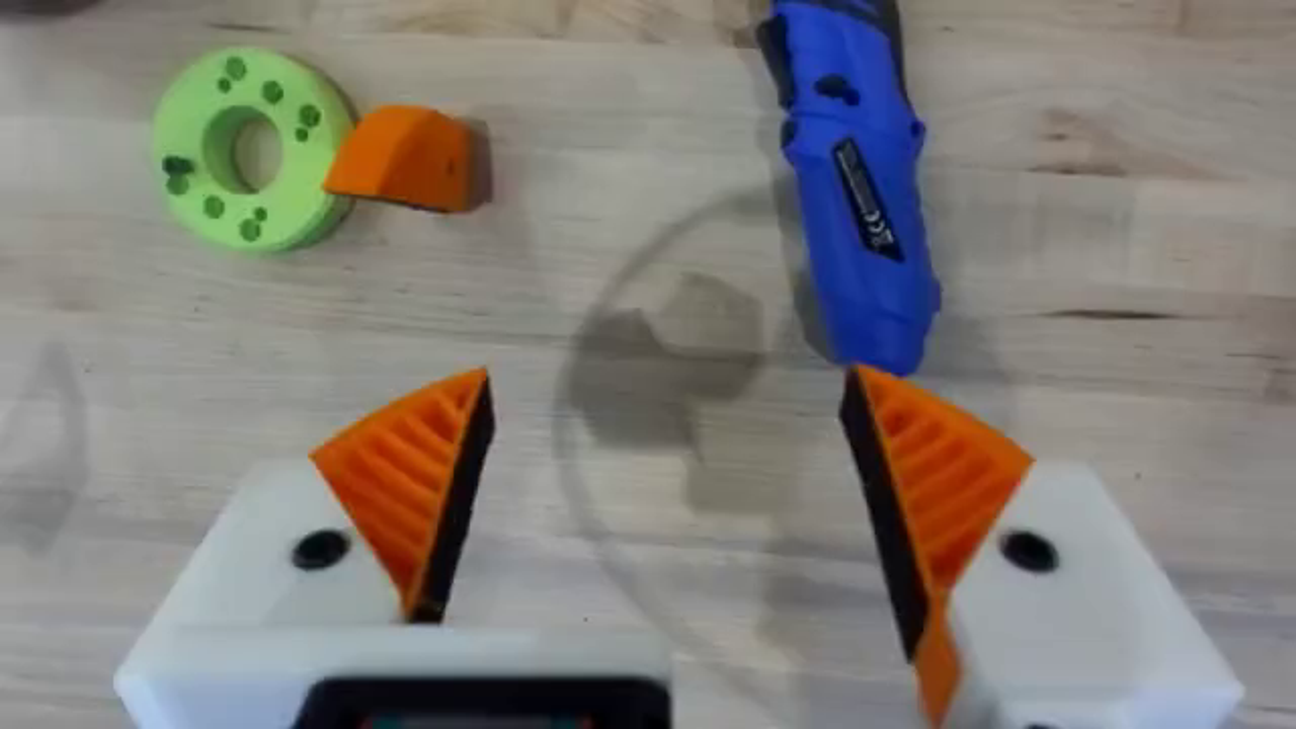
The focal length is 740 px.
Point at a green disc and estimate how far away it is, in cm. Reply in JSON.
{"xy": [239, 148], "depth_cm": 34.2}
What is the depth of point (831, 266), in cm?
29.0
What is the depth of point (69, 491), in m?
0.374
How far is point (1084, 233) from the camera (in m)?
0.316
